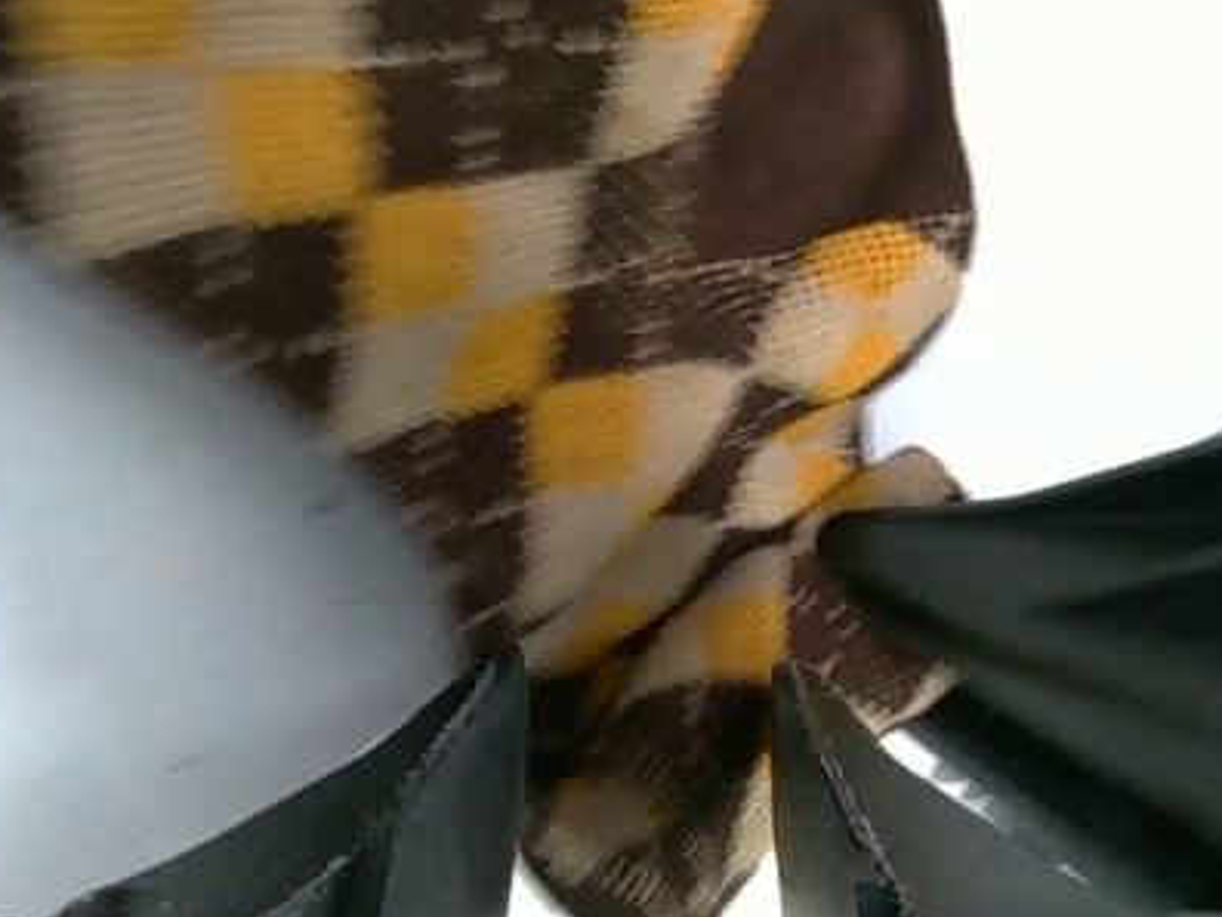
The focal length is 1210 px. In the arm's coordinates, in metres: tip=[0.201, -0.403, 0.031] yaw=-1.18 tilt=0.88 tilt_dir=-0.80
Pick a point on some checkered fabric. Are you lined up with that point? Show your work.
Checkered fabric: pixel (344, 69)
Going straight down, the gripper lands at: (568, 635)
Gap right in the image ≈ -0.025 m
Gap up in the image ≈ 0.076 m
Image right, in the arm's axes = (cos(yaw), sin(yaw)) = (cos(-1.18), sin(-1.18)) = (0.381, -0.925)
Image up, in the arm's axes = (-sin(yaw), cos(yaw)) = (0.925, 0.381)
Move = gap right × image right + gap up × image up = -0.025 × (0.381, -0.925) + 0.076 × (0.925, 0.381) = (0.061, 0.052) m
New position = tip + move = (0.201, -0.403) + (0.061, 0.052) = (0.262, -0.351) m
Distance to move = √(0.061² + 0.052²) = 0.080 m
Lined up (within 0.02 m)? 0.080 ≥ 0.02, so no
